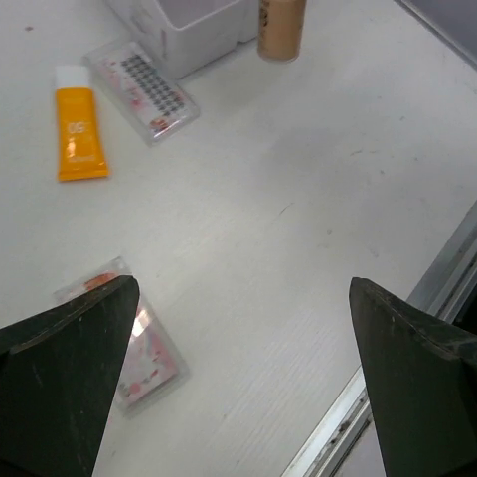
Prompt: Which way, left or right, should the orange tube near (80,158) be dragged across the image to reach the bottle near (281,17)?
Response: Right

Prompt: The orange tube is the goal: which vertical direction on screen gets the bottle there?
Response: Down

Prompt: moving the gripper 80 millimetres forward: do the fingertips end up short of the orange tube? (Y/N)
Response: Y

